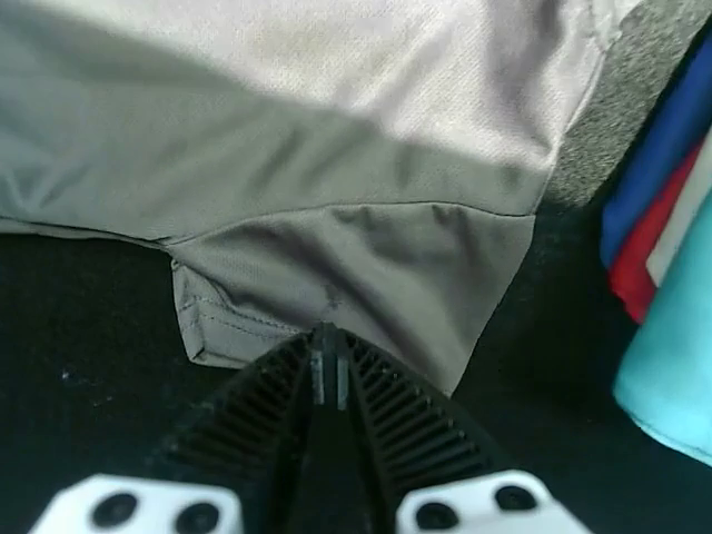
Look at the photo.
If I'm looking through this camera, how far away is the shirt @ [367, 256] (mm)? 194
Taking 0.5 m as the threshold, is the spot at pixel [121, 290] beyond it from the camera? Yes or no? No.
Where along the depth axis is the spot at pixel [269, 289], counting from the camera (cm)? 19.6
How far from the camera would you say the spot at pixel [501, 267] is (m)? 0.209
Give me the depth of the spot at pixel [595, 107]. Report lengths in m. 0.186
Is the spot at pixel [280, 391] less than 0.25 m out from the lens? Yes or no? Yes.
